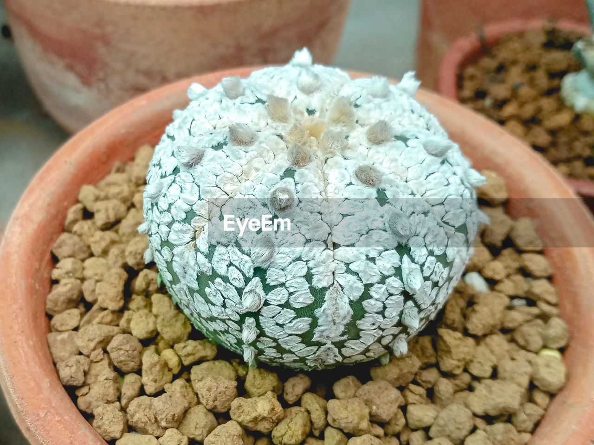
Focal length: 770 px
The physical width of the cactus crown at <332, 206> comes out to 62 mm.
The cactus crown at <332, 206> lies at roughly 141 mm from the camera.
